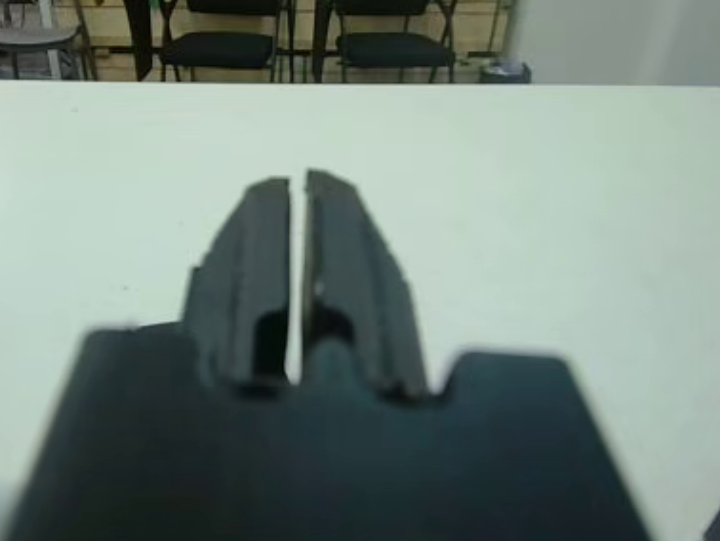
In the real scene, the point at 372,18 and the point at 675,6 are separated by 1.3 m, point to point.
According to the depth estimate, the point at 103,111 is 0.5 m from the camera.
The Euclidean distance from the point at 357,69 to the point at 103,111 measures 2.1 m.
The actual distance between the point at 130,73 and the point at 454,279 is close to 2.7 m.
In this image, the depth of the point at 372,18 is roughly 2.5 m.
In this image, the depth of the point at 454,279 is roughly 0.3 m.
